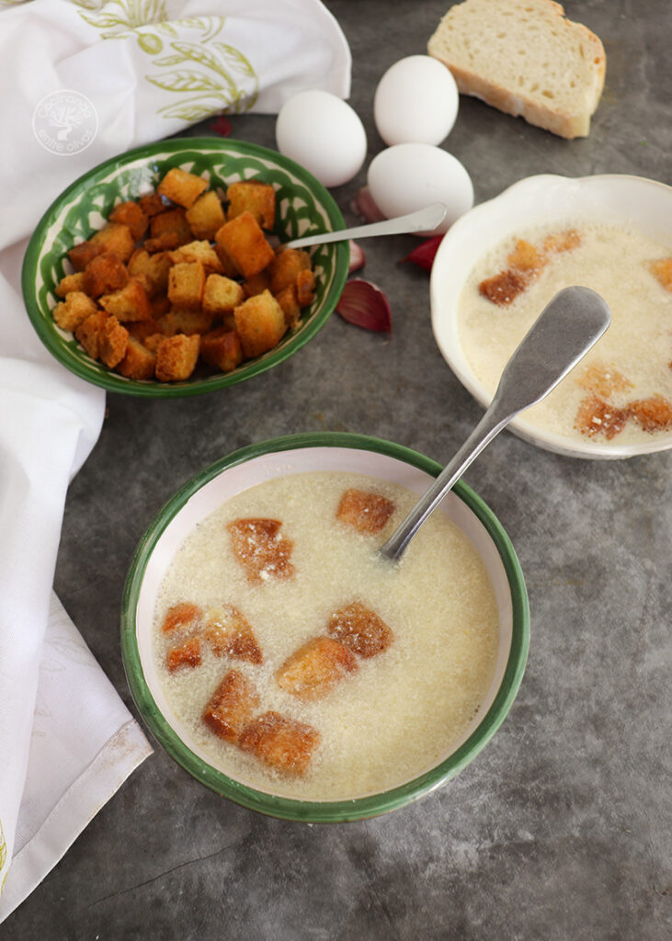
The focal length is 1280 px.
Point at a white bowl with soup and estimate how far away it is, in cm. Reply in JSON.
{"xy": [311, 617], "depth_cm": 50.6}
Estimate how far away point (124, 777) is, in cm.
52.2
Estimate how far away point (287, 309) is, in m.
0.60
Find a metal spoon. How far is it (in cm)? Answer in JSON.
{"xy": [518, 390], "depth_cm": 52.5}
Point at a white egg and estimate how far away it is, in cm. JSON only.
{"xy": [419, 182], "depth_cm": 62.9}
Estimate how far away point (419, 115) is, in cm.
65.7
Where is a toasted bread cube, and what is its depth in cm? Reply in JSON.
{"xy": [316, 668], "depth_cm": 48.9}
